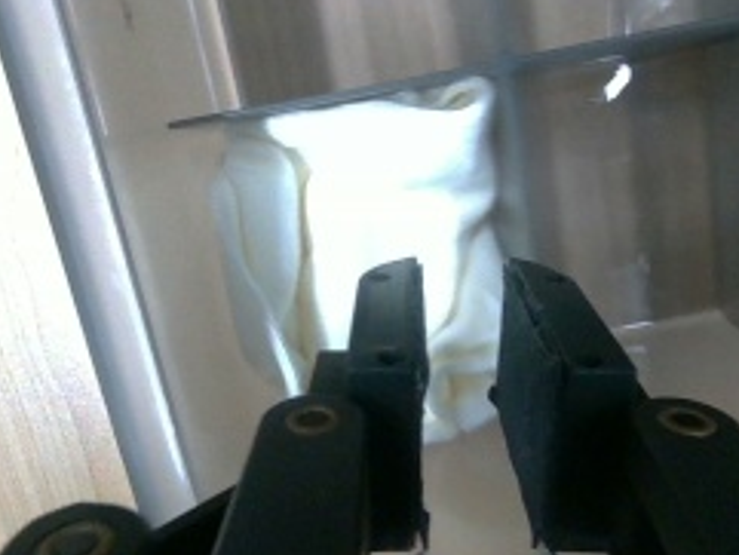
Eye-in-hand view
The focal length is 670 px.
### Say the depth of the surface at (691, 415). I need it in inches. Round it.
It's 3 in away.

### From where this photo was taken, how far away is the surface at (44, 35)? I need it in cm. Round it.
It's roughly 8 cm from the lens.

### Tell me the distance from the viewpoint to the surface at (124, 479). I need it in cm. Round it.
Its depth is about 18 cm.

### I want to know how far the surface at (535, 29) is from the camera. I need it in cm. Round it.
The camera is 15 cm from the surface at (535, 29).

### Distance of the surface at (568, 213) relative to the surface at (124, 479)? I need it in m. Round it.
Just about 0.14 m.

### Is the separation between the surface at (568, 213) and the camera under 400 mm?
yes

